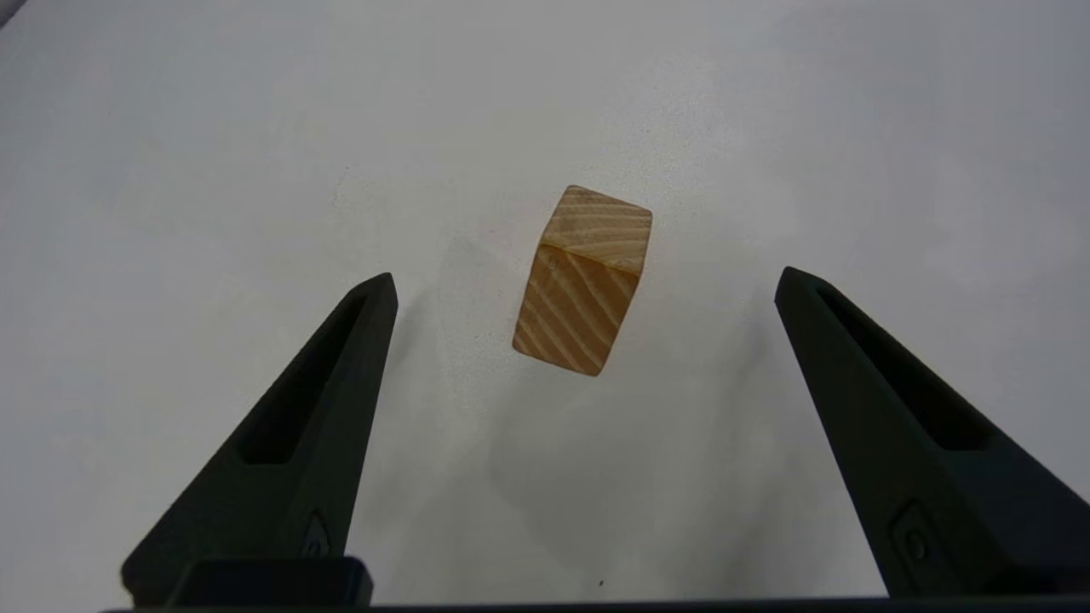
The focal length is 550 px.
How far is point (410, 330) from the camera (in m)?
0.150
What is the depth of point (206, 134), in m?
0.158
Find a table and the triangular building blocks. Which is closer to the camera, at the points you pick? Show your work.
Table: pixel (169, 171), depth ≈ 15.6 cm
Triangular building blocks: pixel (582, 280), depth ≈ 13.1 cm
Comparison: 13.1 < 15.6
Answer: triangular building blocks
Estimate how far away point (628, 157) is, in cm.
15.7
